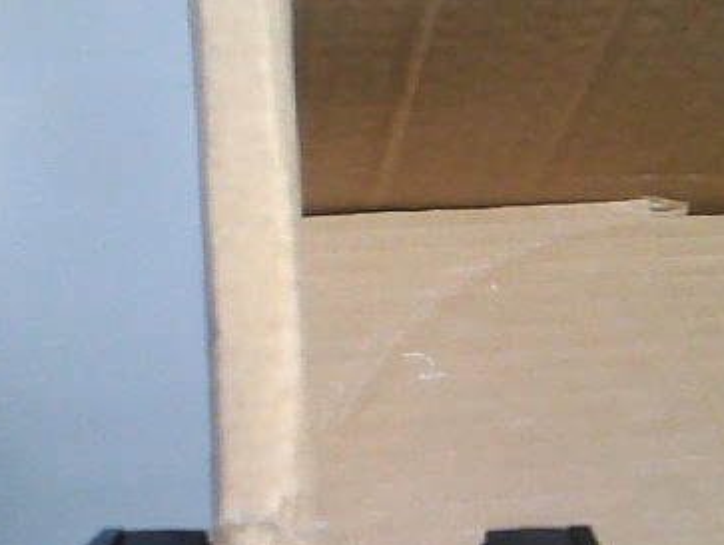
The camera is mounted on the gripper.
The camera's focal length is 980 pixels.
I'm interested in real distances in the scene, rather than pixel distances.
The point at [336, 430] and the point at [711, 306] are 0.140 m apart.
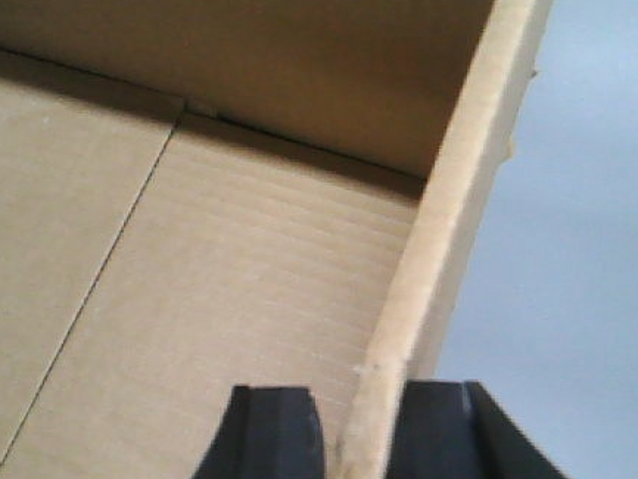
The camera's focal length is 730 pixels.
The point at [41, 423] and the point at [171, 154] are 0.134 m apart.
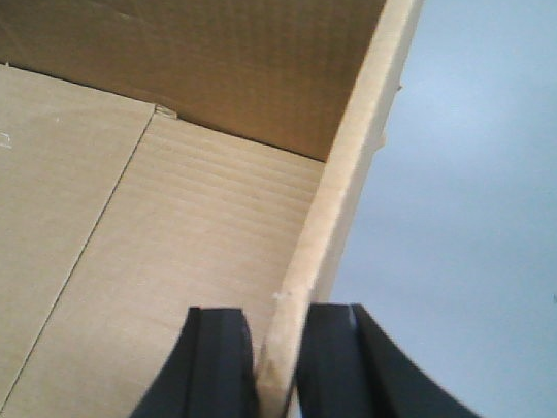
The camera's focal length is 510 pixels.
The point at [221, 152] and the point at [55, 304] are 0.140 m apart.
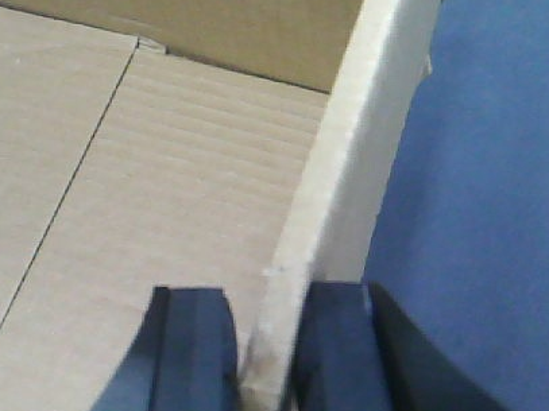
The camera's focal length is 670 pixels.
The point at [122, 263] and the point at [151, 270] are 0.015 m apart.
